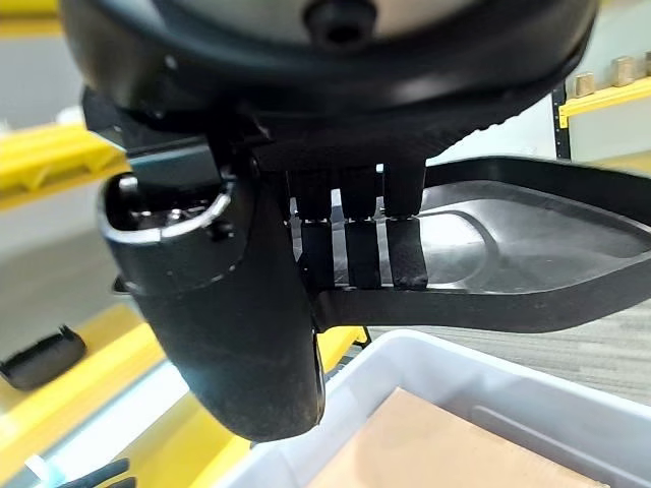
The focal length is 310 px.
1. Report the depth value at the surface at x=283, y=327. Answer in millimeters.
About 75 mm from the camera.
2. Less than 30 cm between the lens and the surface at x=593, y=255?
yes
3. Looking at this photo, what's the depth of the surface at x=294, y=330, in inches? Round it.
The surface at x=294, y=330 sits about 3 in away.
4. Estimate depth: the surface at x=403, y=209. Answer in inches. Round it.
5 in or so.
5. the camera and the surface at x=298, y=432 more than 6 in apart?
no
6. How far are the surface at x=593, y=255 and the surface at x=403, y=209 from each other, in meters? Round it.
Best guess: 0.09 m.
